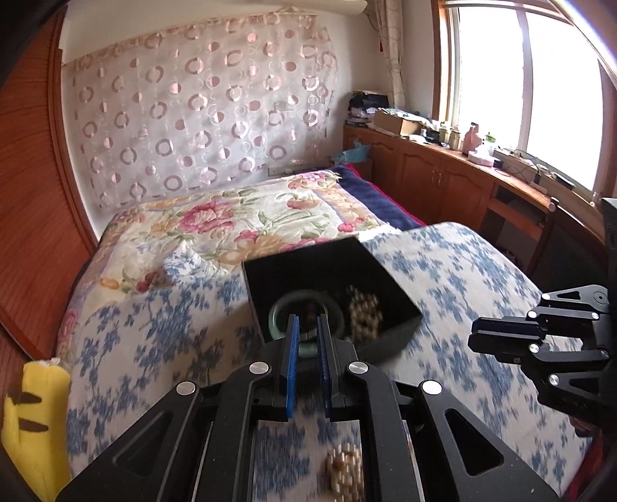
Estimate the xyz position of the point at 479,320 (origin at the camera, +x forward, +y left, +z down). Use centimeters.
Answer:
(13.2, -12.1, 4.0)

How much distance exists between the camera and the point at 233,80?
1.384m

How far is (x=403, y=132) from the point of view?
1.437 metres

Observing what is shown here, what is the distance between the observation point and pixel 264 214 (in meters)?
1.024

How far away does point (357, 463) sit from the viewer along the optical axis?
0.125 m

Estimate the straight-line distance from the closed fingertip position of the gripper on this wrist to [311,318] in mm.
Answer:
101

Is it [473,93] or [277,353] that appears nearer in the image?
[277,353]

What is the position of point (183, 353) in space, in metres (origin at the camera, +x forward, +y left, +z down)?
(0.207, 0.128, 0.092)

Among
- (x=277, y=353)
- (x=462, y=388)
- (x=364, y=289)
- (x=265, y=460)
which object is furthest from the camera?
(x=364, y=289)

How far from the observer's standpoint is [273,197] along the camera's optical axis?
116.0 centimetres

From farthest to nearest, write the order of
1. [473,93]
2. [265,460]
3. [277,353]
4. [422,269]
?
[473,93] → [422,269] → [265,460] → [277,353]

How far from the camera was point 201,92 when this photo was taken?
1.340m

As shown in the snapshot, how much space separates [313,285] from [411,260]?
153mm

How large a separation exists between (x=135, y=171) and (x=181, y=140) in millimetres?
461

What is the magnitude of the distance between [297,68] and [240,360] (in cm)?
213.0

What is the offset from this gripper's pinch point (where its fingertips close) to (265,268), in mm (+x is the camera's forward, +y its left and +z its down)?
(107, 43, -30)

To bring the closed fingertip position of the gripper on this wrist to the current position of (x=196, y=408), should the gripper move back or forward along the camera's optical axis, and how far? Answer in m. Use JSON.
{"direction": "back", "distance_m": 0.072}

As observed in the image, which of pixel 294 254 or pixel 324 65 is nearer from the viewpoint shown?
pixel 294 254

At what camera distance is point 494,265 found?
0.304 m

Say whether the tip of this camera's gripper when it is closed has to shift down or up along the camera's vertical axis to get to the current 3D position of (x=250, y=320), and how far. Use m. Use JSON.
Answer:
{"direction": "down", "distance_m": 0.026}

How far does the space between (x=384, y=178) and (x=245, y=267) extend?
1.777m

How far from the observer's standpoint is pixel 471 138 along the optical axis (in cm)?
109.0

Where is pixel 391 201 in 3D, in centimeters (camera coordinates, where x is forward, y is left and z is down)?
(110.3, -41.6, -30.4)

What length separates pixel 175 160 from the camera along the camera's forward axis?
1.578 metres

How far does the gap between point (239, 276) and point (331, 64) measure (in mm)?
2186

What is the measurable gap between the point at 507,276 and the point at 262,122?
198.2 centimetres

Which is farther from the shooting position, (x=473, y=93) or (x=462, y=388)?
(x=473, y=93)
